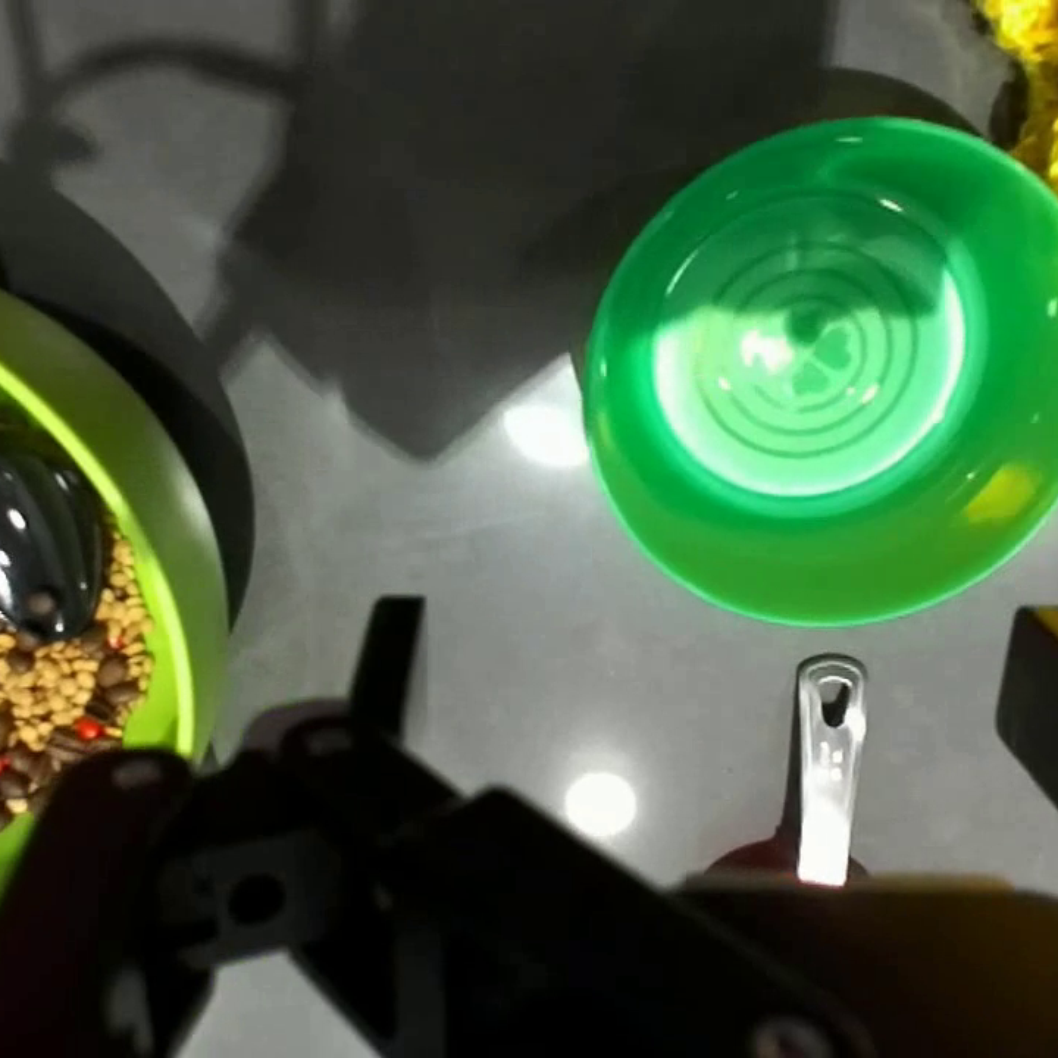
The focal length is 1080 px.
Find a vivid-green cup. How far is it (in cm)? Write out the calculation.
Pixel: (845, 387)
Endpoints: (738, 152), (957, 591)
Apparent span = sqrt((957 - 738)^2 + (591 - 152)^2) = 491 px
Real span ≈ 12.1 cm
Distance = focal length * real span / apparent span = 1080 * 12.1 / 491 = 26.6 cm
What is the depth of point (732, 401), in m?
0.296
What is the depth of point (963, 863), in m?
0.360
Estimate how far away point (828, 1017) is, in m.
0.071
